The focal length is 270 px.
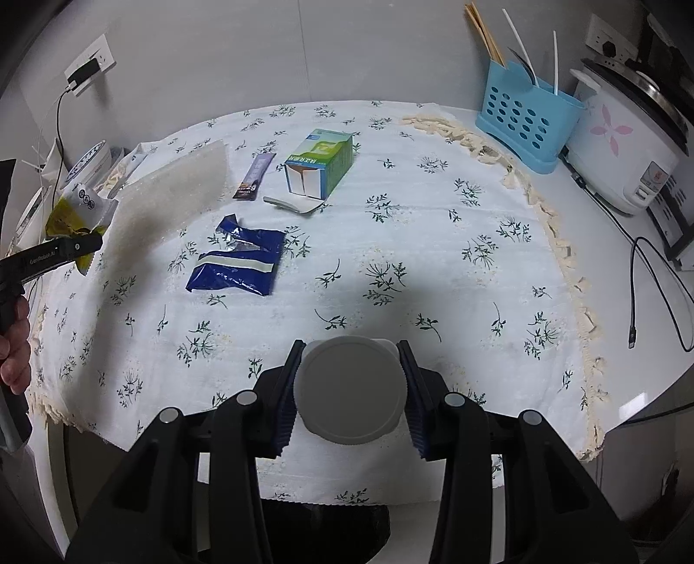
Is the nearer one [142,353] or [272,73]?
[142,353]

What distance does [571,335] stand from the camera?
0.643 feet

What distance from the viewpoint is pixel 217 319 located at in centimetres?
22.2

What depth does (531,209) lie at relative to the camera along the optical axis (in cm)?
27.3

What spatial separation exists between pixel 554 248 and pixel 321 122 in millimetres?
380

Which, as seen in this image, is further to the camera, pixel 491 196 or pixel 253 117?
pixel 253 117

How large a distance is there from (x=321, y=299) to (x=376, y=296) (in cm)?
4.7

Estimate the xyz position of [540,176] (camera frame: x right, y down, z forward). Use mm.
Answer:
(288, -164, 314)

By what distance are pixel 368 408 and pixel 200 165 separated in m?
0.43

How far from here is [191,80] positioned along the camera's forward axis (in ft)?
1.05

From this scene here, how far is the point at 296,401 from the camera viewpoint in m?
0.08

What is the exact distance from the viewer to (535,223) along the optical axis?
0.860 feet

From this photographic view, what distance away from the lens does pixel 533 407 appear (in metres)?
0.17

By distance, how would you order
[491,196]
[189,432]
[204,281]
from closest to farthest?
[189,432], [204,281], [491,196]

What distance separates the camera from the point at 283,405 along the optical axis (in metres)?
0.07

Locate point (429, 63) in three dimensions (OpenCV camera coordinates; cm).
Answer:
(13.0, -37.6, 32.9)

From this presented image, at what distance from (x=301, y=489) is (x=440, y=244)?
250 mm

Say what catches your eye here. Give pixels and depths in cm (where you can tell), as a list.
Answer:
- clear bubble sheet (174, 191)
- green-and-white carton (321, 167): 24.4 cm
- blue cutlery caddy (525, 117): 27.8 cm
- flowered cloth (434, 260): 24.3 cm
- blue wrapper (237, 265): 23.0 cm
- rice cooker (625, 143)
